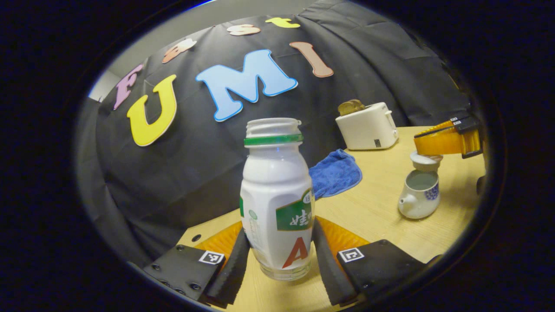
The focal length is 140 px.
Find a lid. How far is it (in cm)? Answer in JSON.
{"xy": [269, 130], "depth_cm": 8.5}
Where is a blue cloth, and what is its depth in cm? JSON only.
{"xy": [336, 173], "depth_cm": 39.4}
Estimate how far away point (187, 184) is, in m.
0.475
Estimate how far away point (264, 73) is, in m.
0.490
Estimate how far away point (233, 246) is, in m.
0.082
